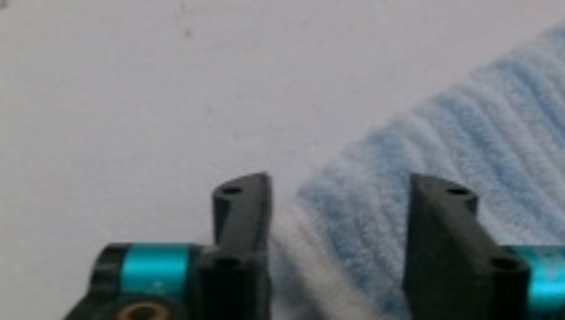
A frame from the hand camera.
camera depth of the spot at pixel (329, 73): 0.156 m
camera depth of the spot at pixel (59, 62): 0.158 m
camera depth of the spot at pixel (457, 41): 0.163 m
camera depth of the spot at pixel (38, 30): 0.166 m
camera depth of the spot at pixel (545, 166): 0.113 m
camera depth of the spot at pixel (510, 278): 0.068 m
